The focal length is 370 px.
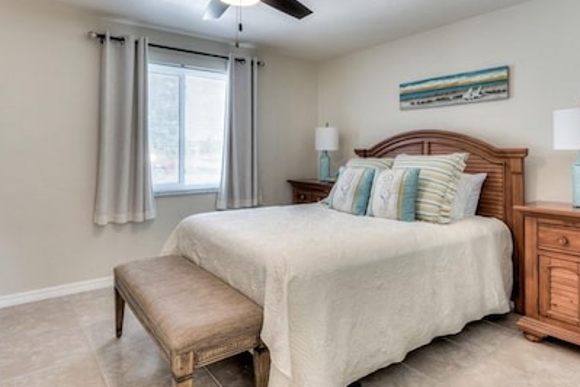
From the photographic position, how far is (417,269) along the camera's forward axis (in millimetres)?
2146

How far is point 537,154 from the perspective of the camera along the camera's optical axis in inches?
110

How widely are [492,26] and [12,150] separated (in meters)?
4.06

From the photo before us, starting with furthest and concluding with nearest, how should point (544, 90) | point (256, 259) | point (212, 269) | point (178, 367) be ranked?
point (544, 90) > point (212, 269) > point (256, 259) > point (178, 367)

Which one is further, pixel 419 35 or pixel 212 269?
pixel 419 35

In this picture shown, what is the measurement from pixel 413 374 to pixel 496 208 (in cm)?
149

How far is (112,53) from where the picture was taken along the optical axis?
10.4 ft

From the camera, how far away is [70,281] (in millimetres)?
3311

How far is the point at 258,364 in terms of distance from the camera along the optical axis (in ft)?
5.89

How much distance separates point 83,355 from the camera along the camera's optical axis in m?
2.36

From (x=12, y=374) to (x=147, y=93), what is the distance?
2.26 meters

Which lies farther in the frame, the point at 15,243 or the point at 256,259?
the point at 15,243

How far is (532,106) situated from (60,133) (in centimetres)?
386

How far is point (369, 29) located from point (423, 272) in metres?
2.40

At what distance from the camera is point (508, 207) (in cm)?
285

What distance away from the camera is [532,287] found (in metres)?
2.50

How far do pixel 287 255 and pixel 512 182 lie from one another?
205 centimetres

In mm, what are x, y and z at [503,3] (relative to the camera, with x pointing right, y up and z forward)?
(1704, 1517, 2743)

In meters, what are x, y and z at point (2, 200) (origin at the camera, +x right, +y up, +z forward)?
(-2.26, -0.03, 2.95)

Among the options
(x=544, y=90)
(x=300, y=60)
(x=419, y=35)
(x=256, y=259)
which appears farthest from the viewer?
(x=300, y=60)

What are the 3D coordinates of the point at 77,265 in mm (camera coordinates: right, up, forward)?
(-1844, -598, 3330)

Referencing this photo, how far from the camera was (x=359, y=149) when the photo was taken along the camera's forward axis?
4.18m
